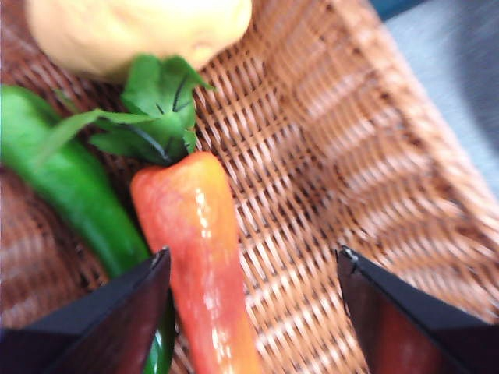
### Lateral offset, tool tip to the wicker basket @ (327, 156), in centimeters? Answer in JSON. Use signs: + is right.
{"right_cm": 4}

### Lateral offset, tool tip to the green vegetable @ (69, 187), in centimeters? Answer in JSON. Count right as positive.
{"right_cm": -8}

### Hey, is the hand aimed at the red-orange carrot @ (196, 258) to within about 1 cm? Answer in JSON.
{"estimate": false}

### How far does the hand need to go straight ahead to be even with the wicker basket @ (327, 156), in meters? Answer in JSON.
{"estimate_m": 0.07}

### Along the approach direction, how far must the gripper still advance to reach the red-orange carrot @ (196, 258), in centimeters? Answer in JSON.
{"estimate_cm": 1}

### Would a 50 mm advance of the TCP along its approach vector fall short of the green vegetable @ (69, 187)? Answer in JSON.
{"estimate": false}

